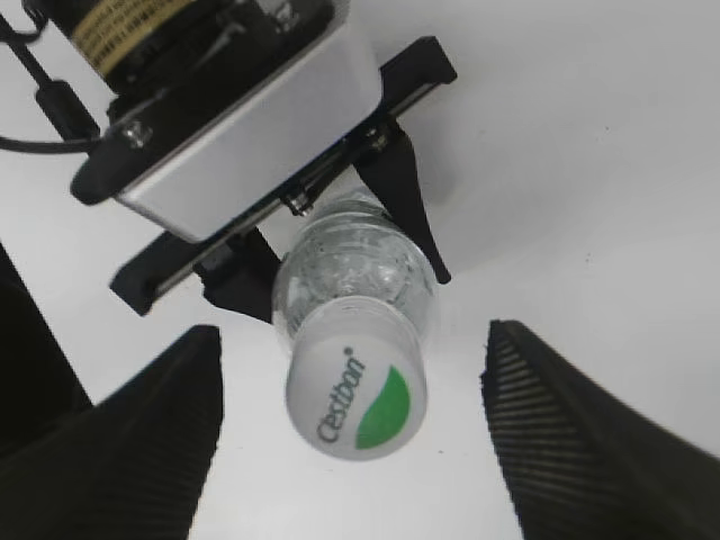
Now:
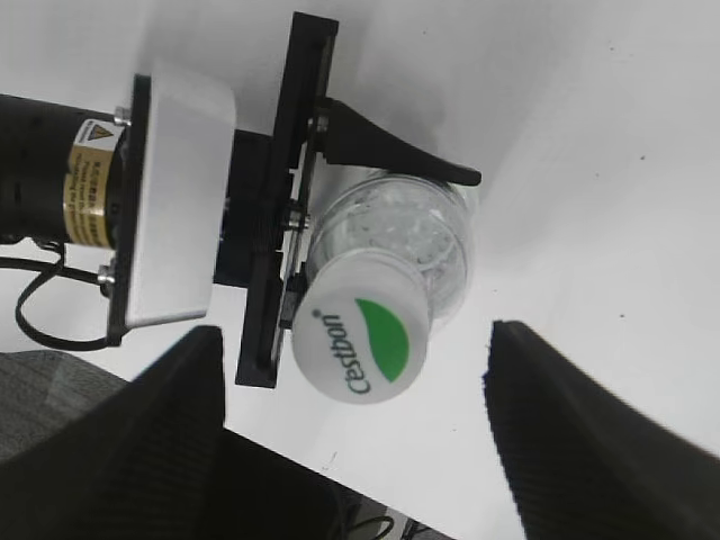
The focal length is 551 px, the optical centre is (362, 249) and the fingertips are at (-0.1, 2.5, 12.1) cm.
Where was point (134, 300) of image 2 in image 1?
[147, 185]
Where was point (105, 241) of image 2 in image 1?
[107, 67]
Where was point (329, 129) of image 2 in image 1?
[381, 153]
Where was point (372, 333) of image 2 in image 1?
[380, 398]
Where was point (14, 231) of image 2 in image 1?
out of view
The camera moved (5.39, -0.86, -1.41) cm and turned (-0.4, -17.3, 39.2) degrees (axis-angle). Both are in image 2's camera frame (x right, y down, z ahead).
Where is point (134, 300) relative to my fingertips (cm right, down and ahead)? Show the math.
Same point in image 1: (147, 185)
Lens distortion: small
With the camera's turn undone = (147, 185) rotated by (0.4, 17.3, -39.2) degrees = (318, 273)
Parallax in x = 318 - 134 = 184 px
Pixels from centre = 318 - 362 = -44 px
Depth = (focal length · move right - pixels from centre · move ahead) / parallax = (551 · 5.39 - (-44) · (-1.41)) / 184 = (2969.89 - 62.04) / 184 = 2907.85 / 184 = 15.8 cm
Right of the camera = (x - centre x) · depth / focal length = (134 - 362) · 15.8 / 551 = -6.5 cm
Down from the camera = (y - centre y) · depth / focal length = (300 - 249) · 15.8 / 551 = 1.5 cm
From the fingertips = (right, down, depth) - fingertips = (-6.5, 1.5, 15.8) - (-0.1, 2.5, 12.1) = (-6.4, -1.0, 3.7) cm
Between the fingers? no
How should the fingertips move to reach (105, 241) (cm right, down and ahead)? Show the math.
Same point in image 1: (107, 67)
Lens distortion: small
With the camera's turn undone = (107, 67) rotated by (0.4, 17.3, -39.2) degrees = (227, 212)
Parallax in x = 227 - 105 = 122 px
Pixels from centre = 227 - 362 = -135 px
Depth = (focal length · move right - pixels from centre · move ahead) / parallax = (551 · 5.39 - (-135) · (-1.41)) / 122 = (2969.89 - 190.35) / 122 = 2779.54 / 122 = 22.8 cm
Right of the camera = (x - centre x) · depth / focal length = (105 - 362) · 22.8 / 551 = -10.6 cm
Down from the camera = (y - centre y) · depth / focal length = (241 - 249) · 22.8 / 551 = -0.3 cm
From the fingertips = (right, down, depth) - fingertips = (-10.6, -0.3, 22.8) - (-0.1, 2.5, 12.1) = (-10.5, -2.8, 10.7) cm
Between the fingers? no
